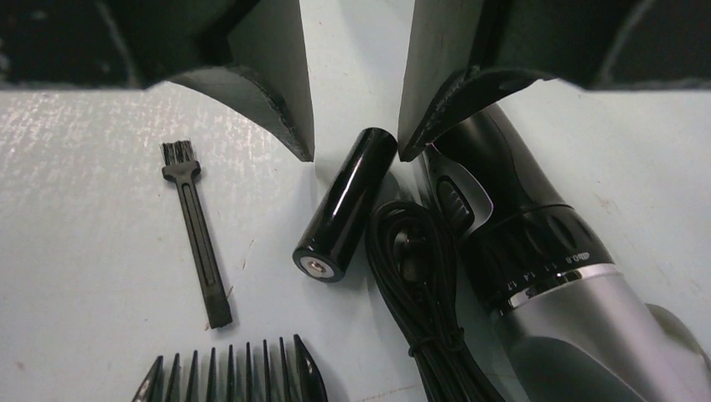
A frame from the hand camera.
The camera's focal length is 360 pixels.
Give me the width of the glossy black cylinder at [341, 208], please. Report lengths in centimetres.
1.6 centimetres
